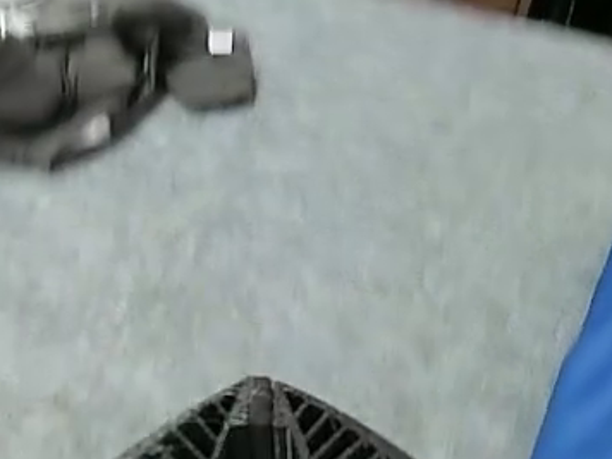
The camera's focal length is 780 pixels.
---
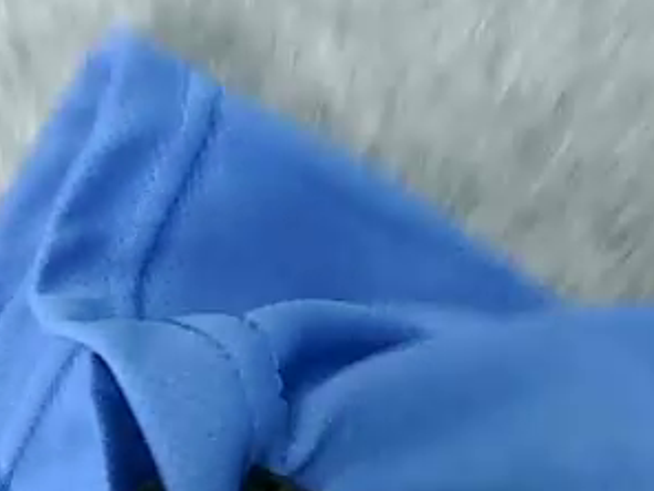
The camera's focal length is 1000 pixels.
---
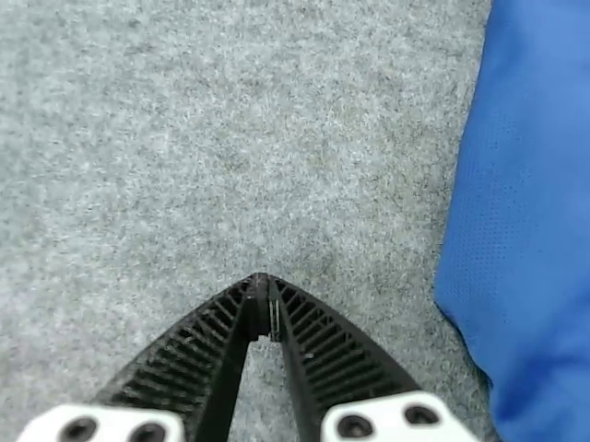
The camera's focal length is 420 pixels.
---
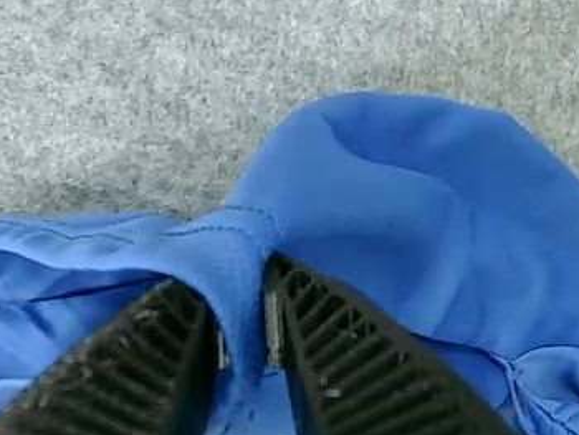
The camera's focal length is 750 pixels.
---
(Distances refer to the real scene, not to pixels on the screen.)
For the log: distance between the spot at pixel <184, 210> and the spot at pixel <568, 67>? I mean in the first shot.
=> roughly 10.1 in
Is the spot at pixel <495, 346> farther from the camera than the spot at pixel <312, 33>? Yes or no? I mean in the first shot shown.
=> no
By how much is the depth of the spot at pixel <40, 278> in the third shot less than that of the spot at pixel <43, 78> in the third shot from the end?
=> 1.6 in
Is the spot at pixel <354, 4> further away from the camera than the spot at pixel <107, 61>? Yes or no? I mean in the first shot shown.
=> yes
